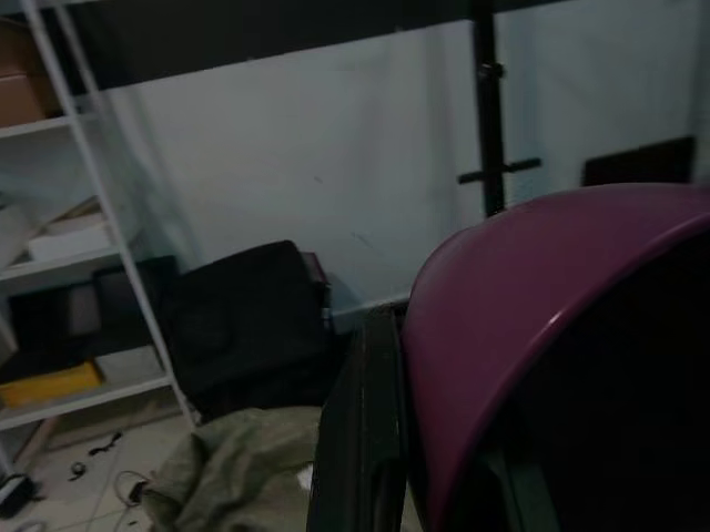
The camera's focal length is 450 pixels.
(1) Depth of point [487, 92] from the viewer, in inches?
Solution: 49.5 inches, roughly.
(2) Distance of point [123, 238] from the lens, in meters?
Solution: 1.250 meters or so.
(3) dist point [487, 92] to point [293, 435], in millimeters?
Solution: Straight line: 1068 millimeters.
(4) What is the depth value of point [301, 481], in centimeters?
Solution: It's roughly 55.0 centimeters from the lens.
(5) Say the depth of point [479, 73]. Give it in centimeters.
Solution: Its depth is about 124.6 centimeters.
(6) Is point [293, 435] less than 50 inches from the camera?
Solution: Yes
